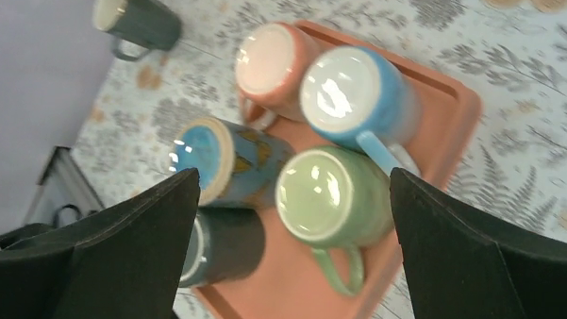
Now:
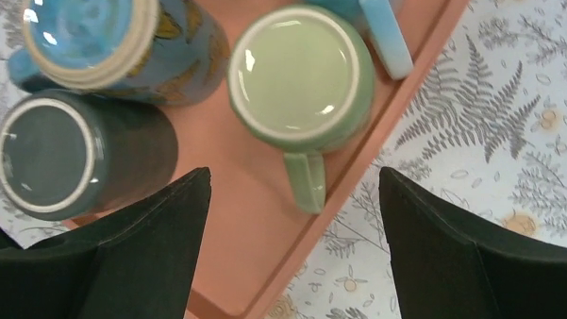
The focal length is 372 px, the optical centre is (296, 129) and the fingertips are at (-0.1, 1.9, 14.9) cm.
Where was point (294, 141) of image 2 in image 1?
[315, 240]
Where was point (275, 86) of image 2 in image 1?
[302, 202]
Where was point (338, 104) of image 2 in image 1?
[340, 214]
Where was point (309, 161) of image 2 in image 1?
[330, 255]
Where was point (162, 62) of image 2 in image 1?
[240, 186]
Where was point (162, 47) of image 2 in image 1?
[238, 178]
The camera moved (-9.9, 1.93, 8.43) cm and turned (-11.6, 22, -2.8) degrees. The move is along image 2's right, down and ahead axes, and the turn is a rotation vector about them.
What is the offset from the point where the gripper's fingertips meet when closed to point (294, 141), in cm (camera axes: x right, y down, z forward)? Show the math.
In image 1: (315, 240)
Lens distortion: small
Without the rotation = (315, 240) rotated by (11.6, -22, 2.8) degrees = (165, 162)
Parallax in x = 165 − 294 = -129 px
Pixels from centre = 165 − 296 = -131 px
Depth = (focal length × move right − pixels from centre × move ahead) / parallax = (372 × (-9.9) − (-131) × 8.43) / (-129) = (-3682.8 − (-1104.33)) / (-129) = -2578.47 / (-129) = 20.0 cm
Right of the camera = (x − centre x) × depth / focal length = (294 − 296) × 20.0 / 372 = -0.1 cm
Down from the camera = (y − centre y) × depth / focal length = (141 − 129) × 20.0 / 372 = 0.6 cm
From the fingertips = (right, down, depth) − fingertips = (-0.1, 0.6, 20.0) − (-0.1, 1.9, 14.9) = (0.0, -1.3, 5.1) cm
If I closed now, would that point be between the fingertips? no
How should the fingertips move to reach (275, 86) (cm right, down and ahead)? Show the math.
In image 1: (302, 202)
Lens distortion: small
Without the rotation = (302, 202) rotated by (11.6, -22, 2.8) degrees = (152, 124)
Parallax in x = 152 − 275 = -123 px
Pixels from centre = 152 − 296 = -144 px
Depth = (focal length × move right − pixels from centre × move ahead) / parallax = (372 × (-9.9) − (-144) × 8.43) / (-123) = (-3682.8 − (-1213.92)) / (-123) = -2468.88 / (-123) = 20.1 cm
Right of the camera = (x − centre x) × depth / focal length = (275 − 296) × 20.1 / 372 = -1.1 cm
Down from the camera = (y − centre y) × depth / focal length = (86 − 129) × 20.1 / 372 = -2.3 cm
From the fingertips = (right, down, depth) − fingertips = (-1.1, -2.3, 20.1) − (-0.1, 1.9, 14.9) = (-1.0, -4.2, 5.2) cm
If I closed now, would that point be between the fingertips? no
